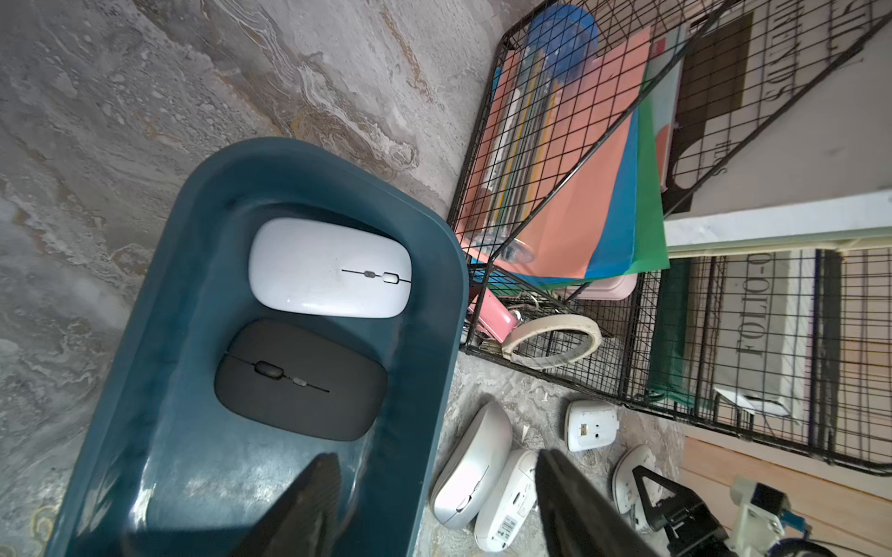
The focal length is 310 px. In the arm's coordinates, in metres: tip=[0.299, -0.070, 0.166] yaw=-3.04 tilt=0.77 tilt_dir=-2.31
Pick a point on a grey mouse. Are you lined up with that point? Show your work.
Grey mouse: pixel (295, 381)
Spot straight below the gripper: (319, 373)
Error right in the image ≈ -0.013 m
Error up in the image ≈ -0.003 m
Image right, in the arm's axes = (cos(yaw), sin(yaw)) = (cos(-3.04), sin(-3.04)) = (-0.995, -0.101)
Image up, in the arm's axes = (-sin(yaw), cos(yaw)) = (0.101, -0.995)
Move = error right × image right + error up × image up = -0.013 × (-0.995, -0.101) + (-0.003) × (0.101, -0.995) = (0.013, 0.004) m
Goal = tip + move = (0.299, -0.070) + (0.013, 0.004) = (0.312, -0.066) m
Distance to move = √(0.013² + 0.004²) = 0.014 m
Lined up (within 0.02 m)? 0.014 < 0.02, so yes
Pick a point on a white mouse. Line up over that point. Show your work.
White mouse: pixel (320, 268)
Spot straight below the gripper: (319, 373)
Error right in the image ≈ 0.000 m
Error up in the image ≈ 0.063 m
Image right, in the arm's axes = (cos(yaw), sin(yaw)) = (cos(-3.04), sin(-3.04)) = (-0.995, -0.101)
Image up, in the arm's axes = (-sin(yaw), cos(yaw)) = (0.101, -0.995)
Move = error right × image right + error up × image up = 0.000 × (-0.995, -0.101) + 0.063 × (0.101, -0.995) = (0.006, -0.063) m
Goal = tip + move = (0.299, -0.070) + (0.006, -0.063) = (0.305, -0.133) m
Distance to move = √(0.006² + (-0.063)²) = 0.063 m
Lined up before moving (within 0.02 m)? 0.063 ≥ 0.02, so no
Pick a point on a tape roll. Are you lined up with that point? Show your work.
Tape roll: pixel (571, 321)
Spot straight below the gripper: (319, 373)
Error right in the image ≈ 0.190 m
Error up in the image ≈ 0.025 m
Image right, in the arm's axes = (cos(yaw), sin(yaw)) = (cos(-3.04), sin(-3.04)) = (-0.995, -0.101)
Image up, in the arm's axes = (-sin(yaw), cos(yaw)) = (0.101, -0.995)
Move = error right × image right + error up × image up = 0.190 × (-0.995, -0.101) + 0.025 × (0.101, -0.995) = (-0.187, -0.044) m
Goal = tip + move = (0.299, -0.070) + (-0.187, -0.044) = (0.112, -0.114) m
Distance to move = √((-0.187)² + (-0.044)²) = 0.192 m
Lined up (within 0.02 m)? 0.192 ≥ 0.02, so no
